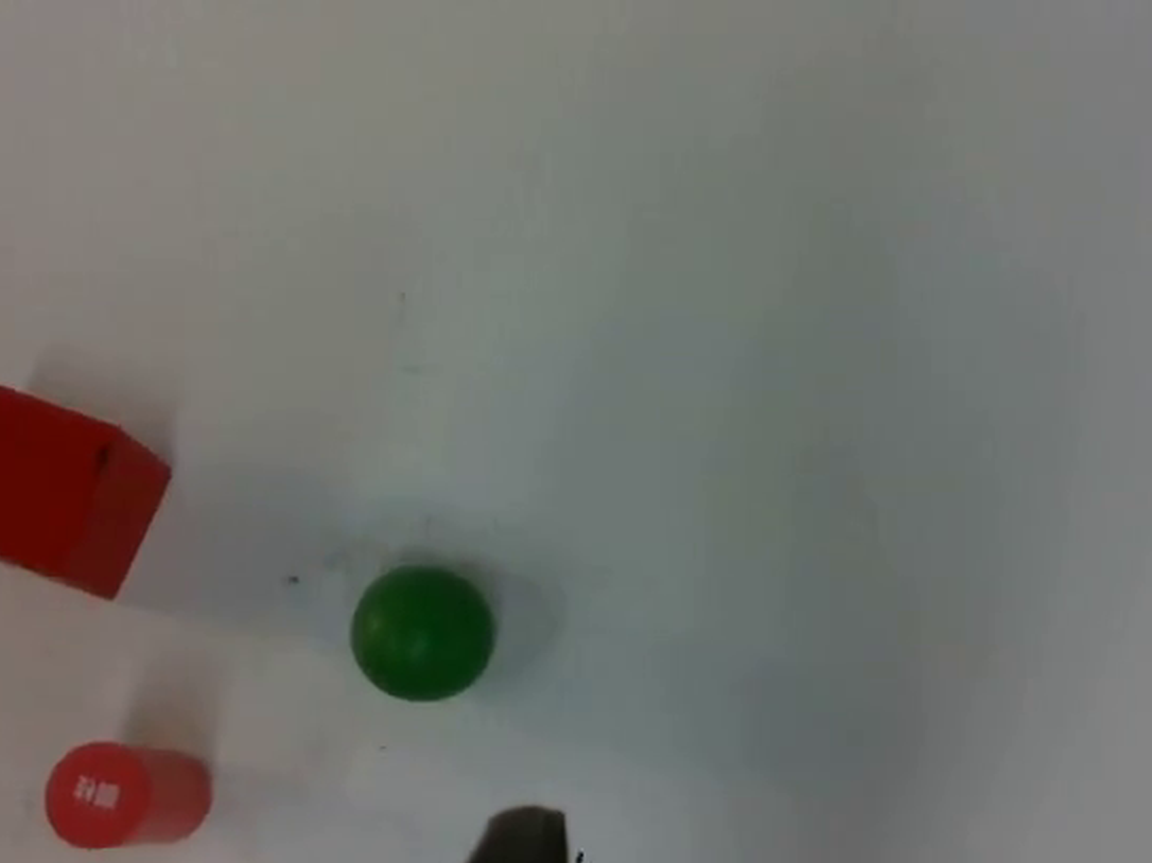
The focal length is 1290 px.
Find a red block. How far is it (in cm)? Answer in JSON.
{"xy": [54, 492], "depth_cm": 38.8}
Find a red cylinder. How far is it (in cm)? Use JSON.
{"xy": [113, 794], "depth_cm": 35.7}
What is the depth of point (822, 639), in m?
0.432
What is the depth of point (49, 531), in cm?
38.5
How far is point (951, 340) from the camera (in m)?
0.460
